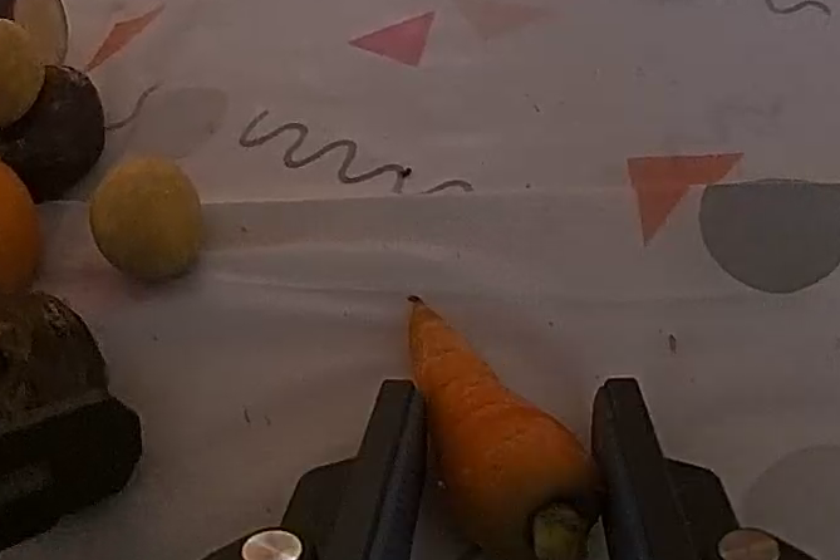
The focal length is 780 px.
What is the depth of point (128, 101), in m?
0.209
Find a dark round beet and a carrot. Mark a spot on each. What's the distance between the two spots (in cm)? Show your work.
Dark round beet: at (10, 354), depth ≈ 11.3 cm
Carrot: at (520, 480), depth ≈ 10.0 cm
Offset across the image ≈ 8.9 cm
Depth offset = 11.3 − 10.0 = 1.3 cm
Straight-line distance = √(offset across the image² + depth offset²) = √(8.9² + 1.3²) = 9.0 cm
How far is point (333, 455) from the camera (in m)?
0.124
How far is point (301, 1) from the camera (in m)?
0.236
